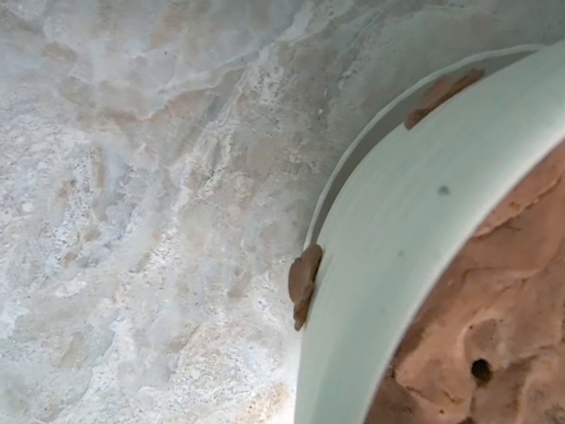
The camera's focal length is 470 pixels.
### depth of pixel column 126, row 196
0.24 metres

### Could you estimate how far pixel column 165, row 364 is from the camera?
0.25 metres

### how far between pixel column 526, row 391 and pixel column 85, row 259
0.21 metres

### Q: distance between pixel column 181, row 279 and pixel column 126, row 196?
0.05 metres

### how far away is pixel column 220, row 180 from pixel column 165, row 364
0.10 metres

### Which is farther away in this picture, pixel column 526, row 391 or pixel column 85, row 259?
pixel column 85, row 259

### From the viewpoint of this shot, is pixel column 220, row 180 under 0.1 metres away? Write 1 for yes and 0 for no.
0

